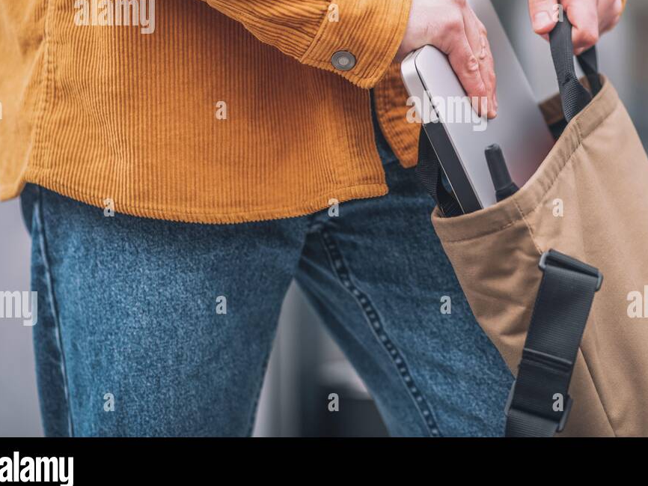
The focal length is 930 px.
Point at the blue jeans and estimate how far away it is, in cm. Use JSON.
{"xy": [212, 358], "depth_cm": 87.1}
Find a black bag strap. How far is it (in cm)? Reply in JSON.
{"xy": [551, 346], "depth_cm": 75.5}
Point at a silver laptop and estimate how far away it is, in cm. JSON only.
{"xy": [468, 125], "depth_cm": 82.0}
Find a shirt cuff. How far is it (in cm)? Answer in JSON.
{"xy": [362, 18], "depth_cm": 76.8}
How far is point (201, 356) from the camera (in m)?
0.860
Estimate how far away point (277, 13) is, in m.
0.757
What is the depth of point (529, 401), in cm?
76.0
